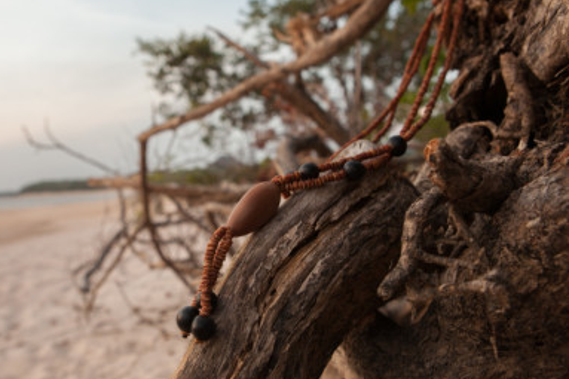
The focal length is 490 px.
**Question:** how far away is the oval wooden bead @ x=254, y=208 from the camera in this shot
Use a full sentence.
**Answer:** In this image, the depth of the oval wooden bead @ x=254, y=208 is roughly 26.3 cm.

**Question:** Ranking the tree branch @ x=361, y=15 and the brown cord by distance from the camera, which comes out farther? Use a full sentence.
**Answer:** Between the tree branch @ x=361, y=15 and the brown cord, the more distant from the lens is the tree branch.

**Question:** Tell me how far into the scene pixel x=382, y=202 sits, measured from the camera. Use a full sentence.
**Answer:** Seen from the camera, pixel x=382, y=202 lies at a depth of 25.7 cm.

**Question:** Give me the range from the camera to pixel x=493, y=222. Use a full sentence.
**Answer:** From the lens, pixel x=493, y=222 is about 22.8 cm away.

**Question:** Find the real distance, not the image one, between the tree branch @ x=361, y=15 and the oval wooden bead @ x=254, y=208. Use a full sentence.
**Answer:** Measured in 3D, the distance from the tree branch @ x=361, y=15 to the oval wooden bead @ x=254, y=208 is 30.5 cm.

**Question:** Quick one: depth of pixel x=422, y=342? Use a full sentence.
**Answer:** Pixel x=422, y=342 has a depth from the camera of 25.0 cm.

**Question:** What depth would a depth sensor at the camera report for pixel x=297, y=228? Use a full sentence.
**Answer:** Measured from the camera, pixel x=297, y=228 is 25.7 cm away.

